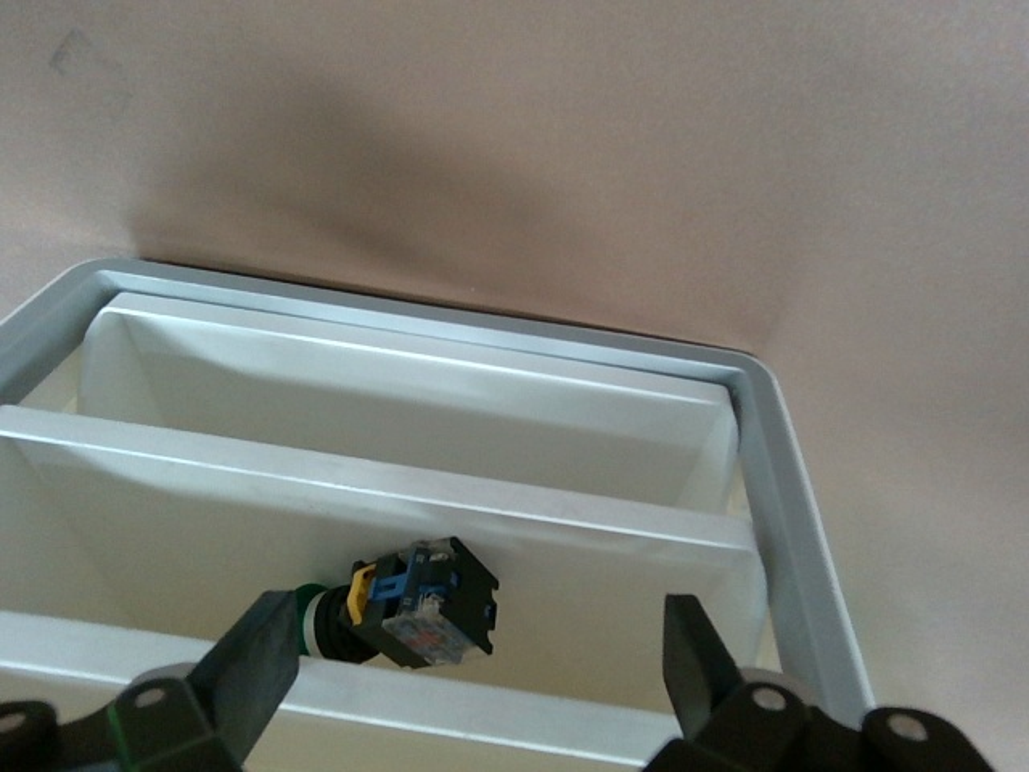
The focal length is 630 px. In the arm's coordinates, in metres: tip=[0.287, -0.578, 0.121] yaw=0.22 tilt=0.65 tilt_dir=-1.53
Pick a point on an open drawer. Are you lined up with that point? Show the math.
Open drawer: at (418, 481)
Where the gripper would land if lowered straight down: (503, 499)
Error right in the image ≈ -0.028 m
Error up in the image ≈ 0.003 m
Image right, in the arm's axes = (cos(yaw), sin(yaw)) = (cos(0.22), sin(0.22)) = (0.976, 0.218)
Image up, in the arm's axes = (-sin(yaw), cos(yaw)) = (-0.218, 0.976)
Move = error right · image right + error up · image up = -0.028 · (0.976, 0.218) + 0.003 · (-0.218, 0.976) = (-0.028, -0.003) m
Target = tip + move = (0.287, -0.578) + (-0.028, -0.003) = (0.259, -0.581) m
Length of the move = √((-0.028)² + (-0.003)²) = 0.028 m
Lined up (within 0.02 m)? 0.028 ≥ 0.02, so no
